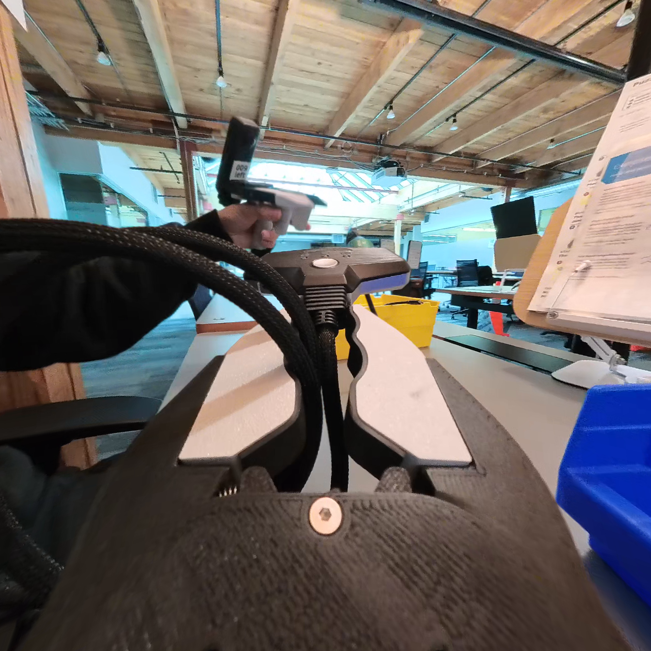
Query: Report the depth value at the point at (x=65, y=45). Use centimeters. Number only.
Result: 304.7
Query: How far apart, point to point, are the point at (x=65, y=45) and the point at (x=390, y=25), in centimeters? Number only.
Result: 359.9
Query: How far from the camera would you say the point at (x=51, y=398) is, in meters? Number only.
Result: 0.648
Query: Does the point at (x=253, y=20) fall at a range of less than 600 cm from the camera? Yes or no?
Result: yes
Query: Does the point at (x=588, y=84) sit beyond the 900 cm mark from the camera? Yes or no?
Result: no
